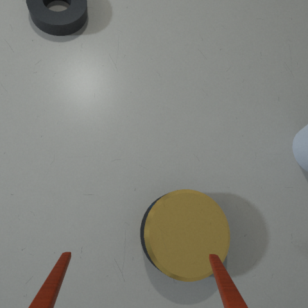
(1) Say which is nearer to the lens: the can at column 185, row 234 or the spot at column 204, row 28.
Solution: the can at column 185, row 234
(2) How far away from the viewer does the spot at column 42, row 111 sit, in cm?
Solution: 30.5 centimeters
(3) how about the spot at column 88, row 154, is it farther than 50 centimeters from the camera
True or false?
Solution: false
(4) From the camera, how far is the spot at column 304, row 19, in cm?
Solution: 40.8 centimeters
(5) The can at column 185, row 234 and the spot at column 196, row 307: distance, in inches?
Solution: 3.2 inches
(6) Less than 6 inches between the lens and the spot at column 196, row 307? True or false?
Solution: false
